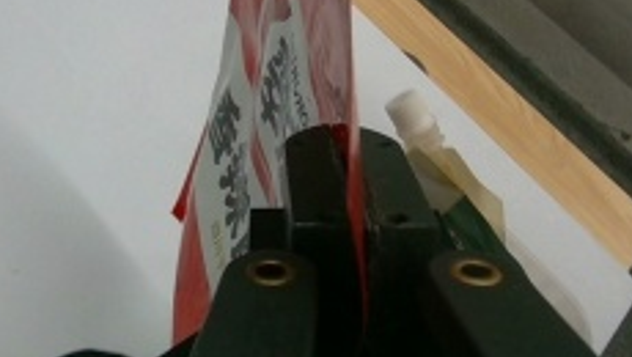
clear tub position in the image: Not in the image
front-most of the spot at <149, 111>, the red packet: The red packet
